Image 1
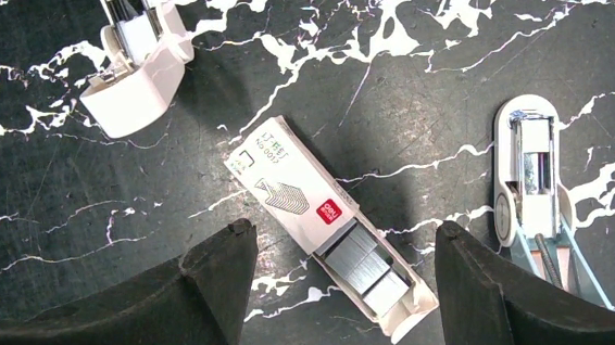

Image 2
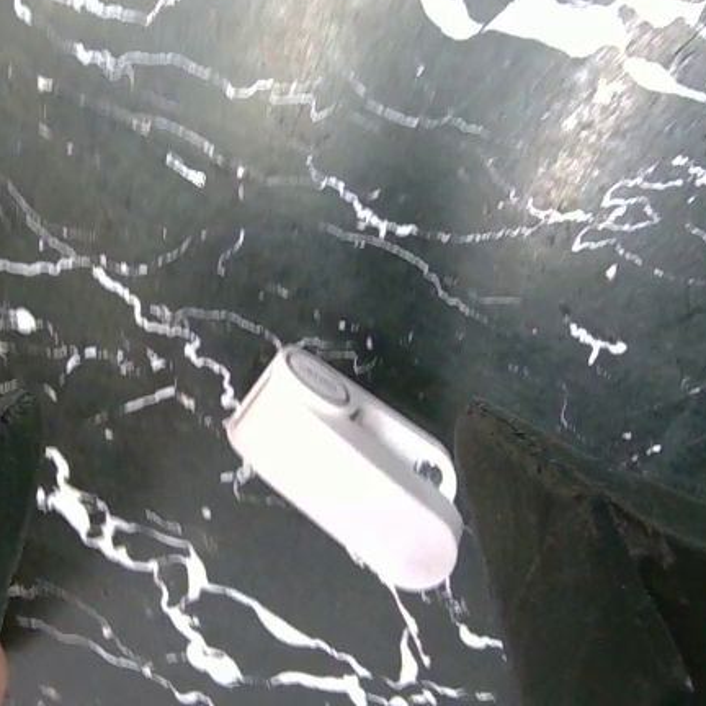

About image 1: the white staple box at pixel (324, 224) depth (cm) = 19.8
